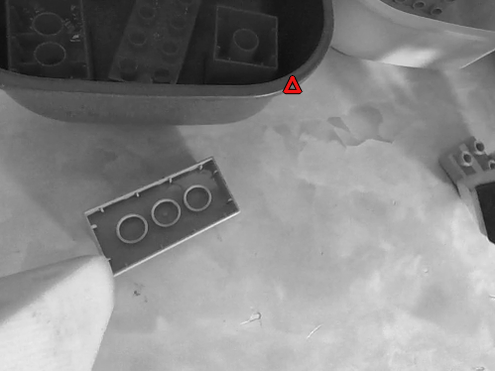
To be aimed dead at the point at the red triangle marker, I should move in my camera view up.
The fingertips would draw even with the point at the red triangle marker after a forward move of 89 millimeters.
